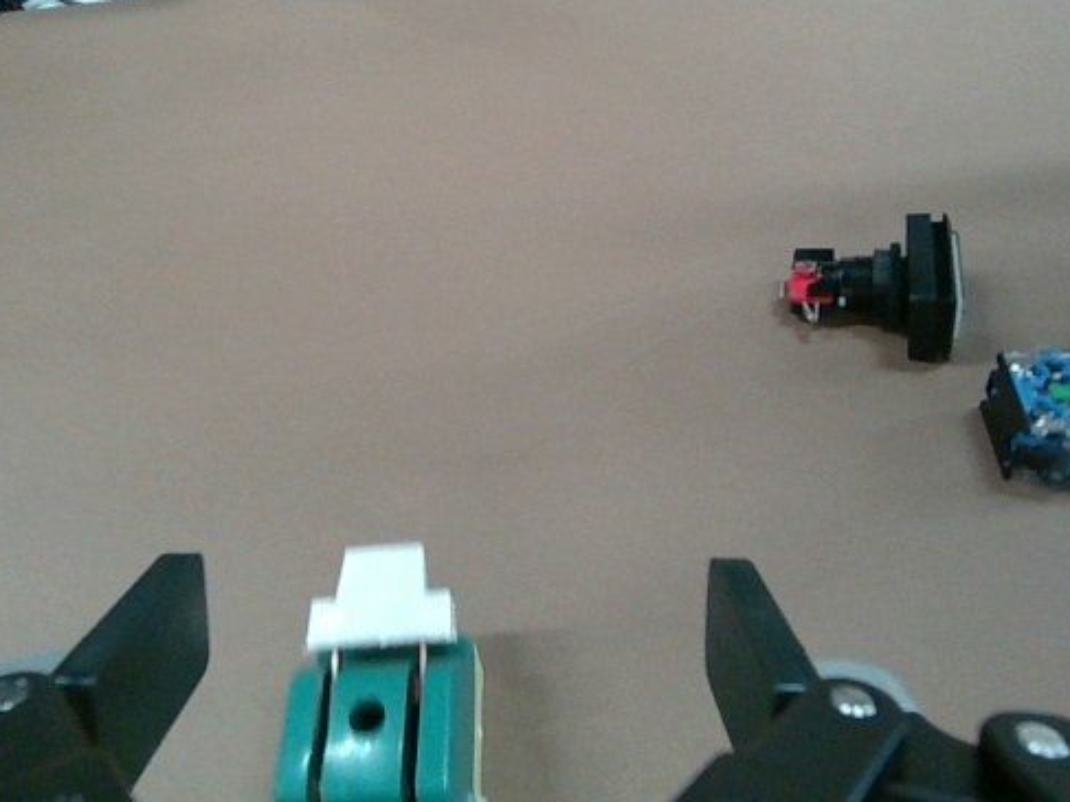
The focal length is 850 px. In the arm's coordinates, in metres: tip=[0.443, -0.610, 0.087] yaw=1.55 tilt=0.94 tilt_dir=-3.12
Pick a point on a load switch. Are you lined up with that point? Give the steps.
Load switch: at (374, 723)
Spot straight below the gripper: (500, 784)
Error right in the picture ≈ -0.027 m
Error up in the picture ≈ 0.001 m
Picture right, in the arm's axes = (cos(yaw), sin(yaw)) = (cos(1.55), sin(1.55)) = (0.021, 1.000)
Picture up, in the arm's axes = (-sin(yaw), cos(yaw)) = (-1.000, 0.021)
Move = error right · picture right + error up · picture up = -0.027 · (0.021, 1.000) + 0.001 · (-1.000, 0.021) = (-0.002, -0.027) m
New position = tip + move = (0.443, -0.610) + (-0.002, -0.027) = (0.441, -0.637) m
Distance to move = √((-0.002)² + (-0.027)²) = 0.027 m
Lined up (within 0.02 m)? 0.027 ≥ 0.02, so no
